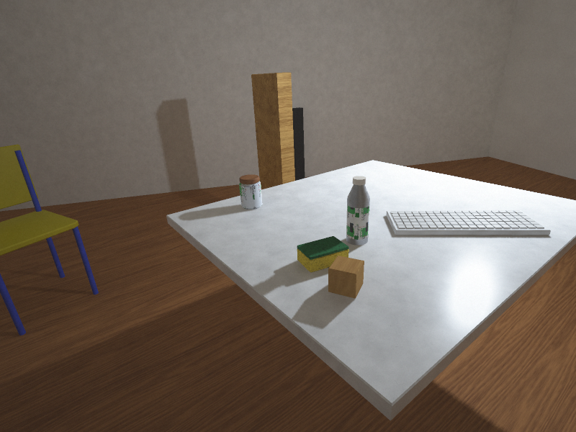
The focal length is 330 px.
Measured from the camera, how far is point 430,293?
0.611 metres

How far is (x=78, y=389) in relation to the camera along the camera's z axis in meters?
1.350

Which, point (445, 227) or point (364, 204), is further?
point (445, 227)

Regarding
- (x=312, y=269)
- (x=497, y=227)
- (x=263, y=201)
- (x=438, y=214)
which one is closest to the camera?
(x=312, y=269)

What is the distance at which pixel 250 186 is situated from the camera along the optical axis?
100.7cm

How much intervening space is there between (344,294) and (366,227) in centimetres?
22.3

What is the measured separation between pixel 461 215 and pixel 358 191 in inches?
13.21

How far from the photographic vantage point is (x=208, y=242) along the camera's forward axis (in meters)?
0.845

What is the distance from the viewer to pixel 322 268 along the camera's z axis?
702mm

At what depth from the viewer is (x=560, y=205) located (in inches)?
37.84

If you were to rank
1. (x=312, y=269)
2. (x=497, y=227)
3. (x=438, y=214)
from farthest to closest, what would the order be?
1. (x=438, y=214)
2. (x=497, y=227)
3. (x=312, y=269)

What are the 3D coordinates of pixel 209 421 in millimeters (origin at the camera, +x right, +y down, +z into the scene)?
(-281, 739, 1200)

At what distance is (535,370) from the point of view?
4.390ft

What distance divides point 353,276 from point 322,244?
0.491 ft

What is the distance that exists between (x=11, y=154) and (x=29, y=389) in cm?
122.9

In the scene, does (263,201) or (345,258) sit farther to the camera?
(263,201)

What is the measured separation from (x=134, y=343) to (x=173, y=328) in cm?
18.4

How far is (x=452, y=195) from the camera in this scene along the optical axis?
1077 millimetres

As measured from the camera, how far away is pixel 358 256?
74.5cm

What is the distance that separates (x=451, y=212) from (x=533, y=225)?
185 millimetres

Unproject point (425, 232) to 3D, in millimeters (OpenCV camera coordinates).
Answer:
(340, 42, 823)

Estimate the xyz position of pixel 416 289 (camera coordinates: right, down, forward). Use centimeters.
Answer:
(24.1, 13.7, 62.5)

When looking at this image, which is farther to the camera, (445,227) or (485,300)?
(445,227)
